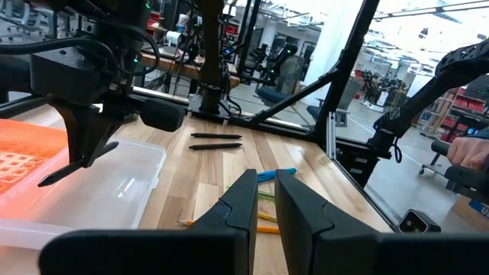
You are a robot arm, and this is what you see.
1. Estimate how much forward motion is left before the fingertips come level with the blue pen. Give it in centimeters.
Looks like 35.0 centimeters.
